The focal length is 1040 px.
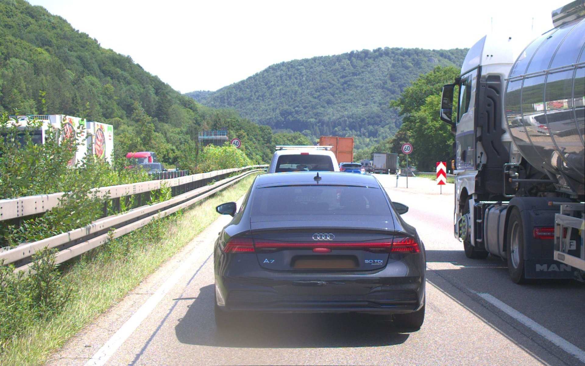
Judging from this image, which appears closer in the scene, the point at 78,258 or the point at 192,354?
the point at 192,354

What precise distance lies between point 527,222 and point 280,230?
5.63 meters

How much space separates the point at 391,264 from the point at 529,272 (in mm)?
4822

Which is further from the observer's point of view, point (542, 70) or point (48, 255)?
point (542, 70)

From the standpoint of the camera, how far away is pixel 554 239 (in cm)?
1189

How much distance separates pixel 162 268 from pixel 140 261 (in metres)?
0.72

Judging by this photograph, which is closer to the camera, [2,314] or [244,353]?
[2,314]

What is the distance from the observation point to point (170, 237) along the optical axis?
58.2ft

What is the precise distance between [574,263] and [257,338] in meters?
4.68

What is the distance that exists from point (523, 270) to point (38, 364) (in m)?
7.14

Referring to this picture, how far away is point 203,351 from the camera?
8.31 m

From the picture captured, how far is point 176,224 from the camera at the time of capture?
19.4 meters

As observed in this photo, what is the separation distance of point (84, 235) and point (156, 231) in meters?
5.69

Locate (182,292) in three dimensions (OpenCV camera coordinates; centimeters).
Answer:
(-123, 128, 1190)

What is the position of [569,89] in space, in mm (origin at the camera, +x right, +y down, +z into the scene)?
(3106, -988, 11623)

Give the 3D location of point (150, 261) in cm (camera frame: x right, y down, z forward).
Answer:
(-189, 111, 1415)

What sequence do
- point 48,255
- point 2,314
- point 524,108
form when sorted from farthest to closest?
point 524,108
point 48,255
point 2,314

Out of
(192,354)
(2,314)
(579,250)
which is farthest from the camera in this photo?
(579,250)

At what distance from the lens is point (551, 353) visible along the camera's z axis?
818cm

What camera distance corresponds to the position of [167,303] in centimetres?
1102

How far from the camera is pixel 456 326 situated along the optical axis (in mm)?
9729

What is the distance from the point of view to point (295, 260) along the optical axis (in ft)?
27.3

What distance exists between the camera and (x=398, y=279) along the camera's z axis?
27.5 feet
